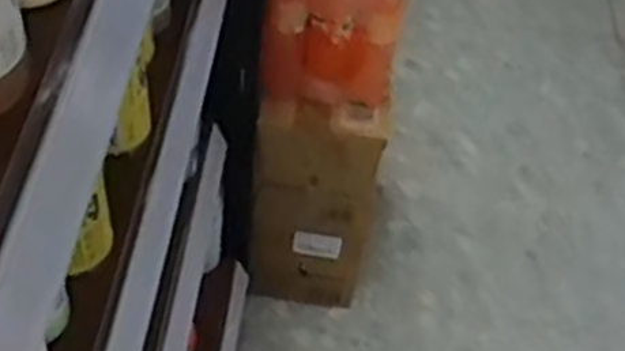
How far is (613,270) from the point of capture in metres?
2.00

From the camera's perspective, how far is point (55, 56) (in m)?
0.51

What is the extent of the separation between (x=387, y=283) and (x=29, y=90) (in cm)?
137.6

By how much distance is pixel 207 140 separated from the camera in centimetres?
138.1

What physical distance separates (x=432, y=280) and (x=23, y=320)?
148.2cm

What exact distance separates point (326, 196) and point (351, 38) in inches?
11.50

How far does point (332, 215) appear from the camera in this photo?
5.293 feet

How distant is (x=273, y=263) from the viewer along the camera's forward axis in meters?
1.69

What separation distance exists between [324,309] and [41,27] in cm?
130.6

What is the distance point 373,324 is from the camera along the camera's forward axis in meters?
1.73

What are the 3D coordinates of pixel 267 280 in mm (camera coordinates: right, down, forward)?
(-81, 189, 1720)

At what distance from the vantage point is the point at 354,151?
147.7cm

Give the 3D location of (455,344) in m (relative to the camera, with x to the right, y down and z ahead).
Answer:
(0.266, 0.317, 1.805)

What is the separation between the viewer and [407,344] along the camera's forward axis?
174.8cm

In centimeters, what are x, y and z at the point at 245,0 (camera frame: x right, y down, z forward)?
(-9.0, -23.1, 130.6)

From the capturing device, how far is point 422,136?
6.717ft
